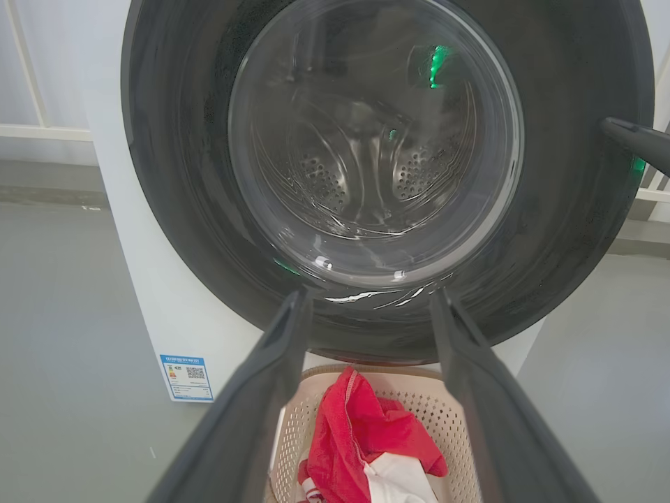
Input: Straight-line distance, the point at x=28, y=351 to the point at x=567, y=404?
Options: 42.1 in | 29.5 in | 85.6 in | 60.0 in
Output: 42.1 in
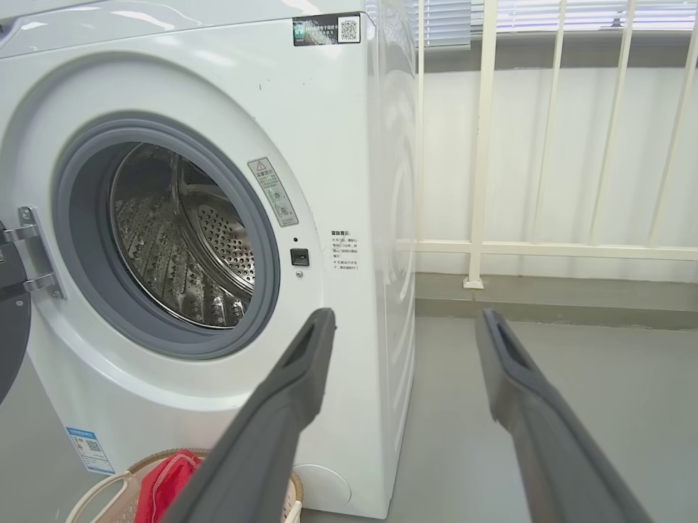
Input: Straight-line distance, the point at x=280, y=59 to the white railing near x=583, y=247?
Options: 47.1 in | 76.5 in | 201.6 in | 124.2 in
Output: 47.1 in
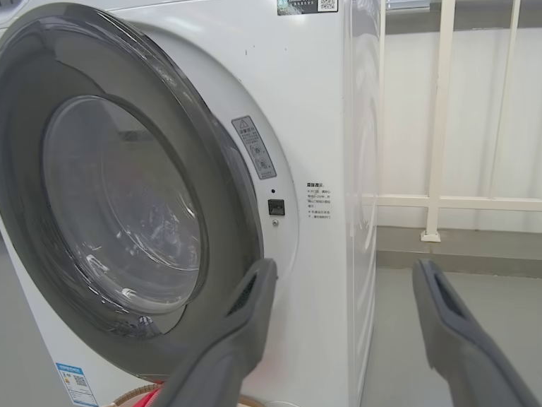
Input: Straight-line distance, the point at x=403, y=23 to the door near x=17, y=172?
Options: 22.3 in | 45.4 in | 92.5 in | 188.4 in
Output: 45.4 in
